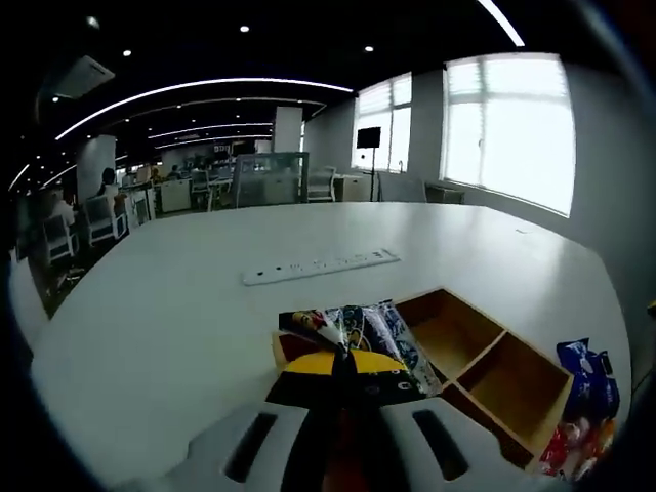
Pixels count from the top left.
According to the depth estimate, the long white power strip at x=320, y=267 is three hundred sixty-eight millimetres from the camera.
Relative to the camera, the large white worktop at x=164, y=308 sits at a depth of two hundred sixteen millimetres.
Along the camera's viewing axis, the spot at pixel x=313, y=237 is five hundred twelve millimetres out.
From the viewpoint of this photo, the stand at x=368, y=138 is three thousand one hundred thirty-two millimetres away.
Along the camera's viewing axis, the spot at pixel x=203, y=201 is four thousand three hundred eighteen millimetres out.
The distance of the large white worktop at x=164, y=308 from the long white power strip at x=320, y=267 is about two hundred sixty-four millimetres.
